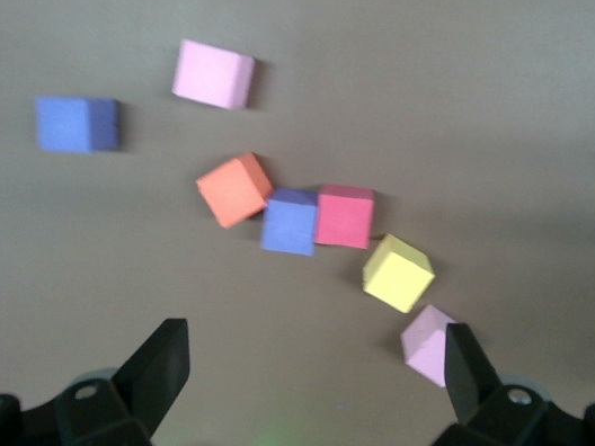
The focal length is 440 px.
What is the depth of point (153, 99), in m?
0.54
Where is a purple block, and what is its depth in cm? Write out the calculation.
Location: (425, 336)
Opposite edges: (420, 373), (432, 306)
Size in the image = sqrt((432 - 420)^2 + (373 - 306)^2) = 68 px
Physical size ≈ 8.3 cm
Distance = focal length * physical size / size in the image = 440 * 8.3 / 68 = 53.7 cm
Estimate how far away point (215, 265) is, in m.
0.58
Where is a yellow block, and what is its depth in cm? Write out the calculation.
Location: (398, 271)
Opposite edges: (370, 258), (423, 289)
Size in the image = sqrt((423 - 370)^2 + (289 - 258)^2) = 61 px
Physical size ≈ 7.7 cm
Distance = focal length * physical size / size in the image = 440 * 7.7 / 61 = 55.5 cm
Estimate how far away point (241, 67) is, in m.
0.48
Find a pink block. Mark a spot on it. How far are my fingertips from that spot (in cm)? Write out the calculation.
Where the fingertips would meet: at (317, 345), depth ≈ 16.4 cm
Pink block: at (212, 74), depth ≈ 47.2 cm
Forward = object depth - fingertip depth = 47.2 - 16.4 = 30.8 cm
Right of the fingertips ≈ -13.3 cm
Down from the fingertips ≈ -17.7 cm
Total distance = sqrt(forward^2 + right^2 + down^2) = sqrt(30.8^2 + (-13.3)^2 + (-17.7)^2) = 37.9 cm
